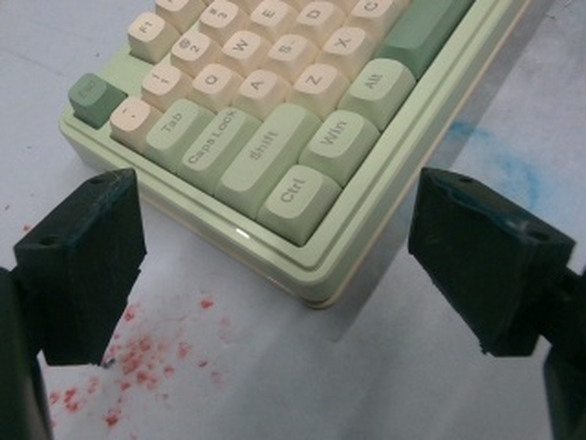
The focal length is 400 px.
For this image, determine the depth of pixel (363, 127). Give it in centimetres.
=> Depth: 12.6 centimetres.
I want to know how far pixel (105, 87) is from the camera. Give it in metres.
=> 0.156 metres or so.
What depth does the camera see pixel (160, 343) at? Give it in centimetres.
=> It's about 13.9 centimetres away.
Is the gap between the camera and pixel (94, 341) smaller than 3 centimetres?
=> no
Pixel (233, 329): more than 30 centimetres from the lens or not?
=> no
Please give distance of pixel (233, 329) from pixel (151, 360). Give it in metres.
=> Close to 0.032 metres.
